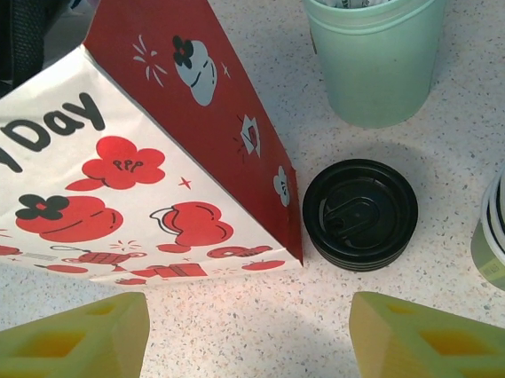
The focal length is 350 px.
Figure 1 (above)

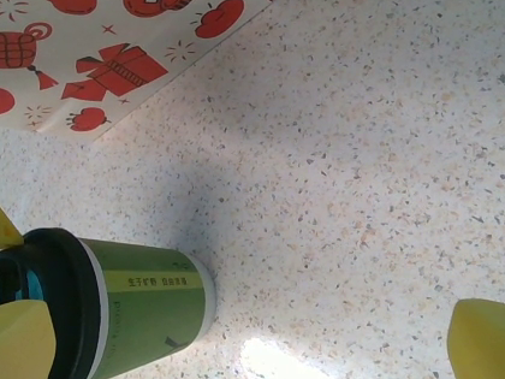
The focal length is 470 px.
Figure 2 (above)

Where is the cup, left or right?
left
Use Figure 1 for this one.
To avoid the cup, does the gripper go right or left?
left
